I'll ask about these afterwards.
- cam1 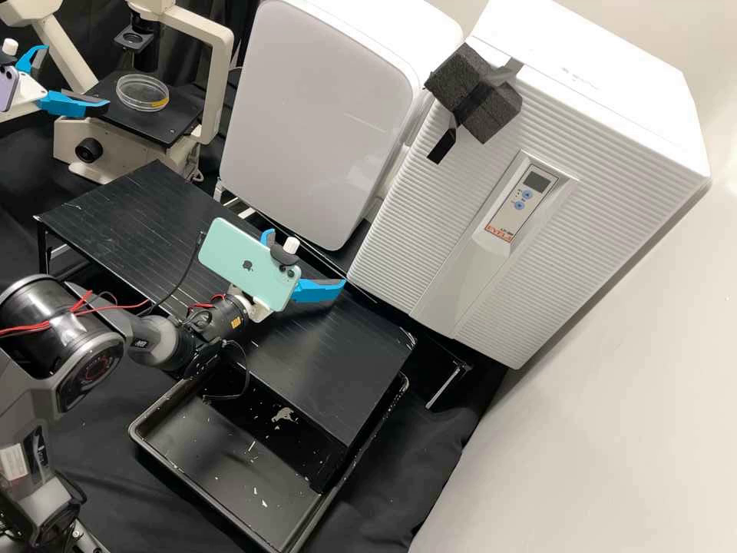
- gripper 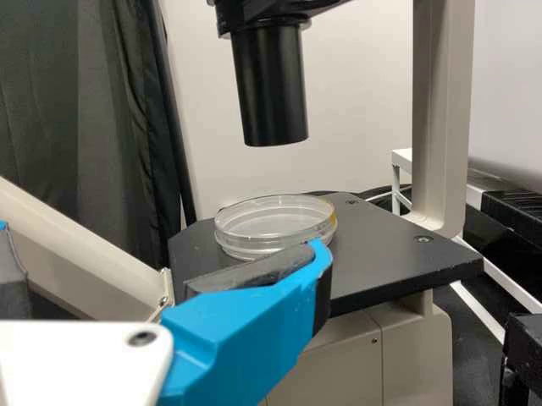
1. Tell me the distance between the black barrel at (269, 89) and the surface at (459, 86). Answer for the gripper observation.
14.3 centimeters
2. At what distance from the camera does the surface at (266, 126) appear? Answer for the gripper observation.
24.0 centimeters
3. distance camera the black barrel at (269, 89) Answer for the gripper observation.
23.2 centimeters
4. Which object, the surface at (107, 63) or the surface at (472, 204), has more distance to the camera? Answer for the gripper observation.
the surface at (107, 63)
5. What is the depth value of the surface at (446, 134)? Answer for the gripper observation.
28.4 centimeters
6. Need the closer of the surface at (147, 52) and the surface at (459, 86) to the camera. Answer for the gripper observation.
the surface at (459, 86)
